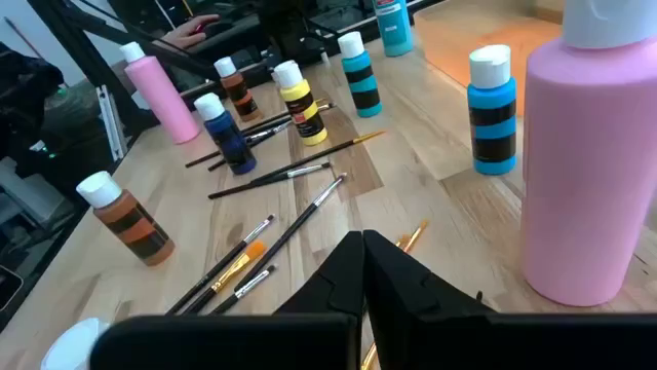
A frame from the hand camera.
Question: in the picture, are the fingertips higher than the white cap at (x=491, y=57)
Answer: No

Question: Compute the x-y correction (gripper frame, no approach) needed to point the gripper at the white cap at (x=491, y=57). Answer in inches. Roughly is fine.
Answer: 4 in right, 2 in up

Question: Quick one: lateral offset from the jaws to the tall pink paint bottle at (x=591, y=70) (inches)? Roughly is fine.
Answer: 3 in right

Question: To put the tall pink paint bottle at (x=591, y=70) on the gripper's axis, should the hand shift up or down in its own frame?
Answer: Up

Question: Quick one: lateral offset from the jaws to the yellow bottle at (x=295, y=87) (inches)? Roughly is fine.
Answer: 2 in left

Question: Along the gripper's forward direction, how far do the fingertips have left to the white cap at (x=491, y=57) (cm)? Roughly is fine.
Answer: Around 15 cm

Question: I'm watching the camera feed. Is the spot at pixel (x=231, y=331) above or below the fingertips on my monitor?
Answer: Below

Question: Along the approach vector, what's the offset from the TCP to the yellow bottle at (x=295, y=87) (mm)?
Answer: Around 285 mm

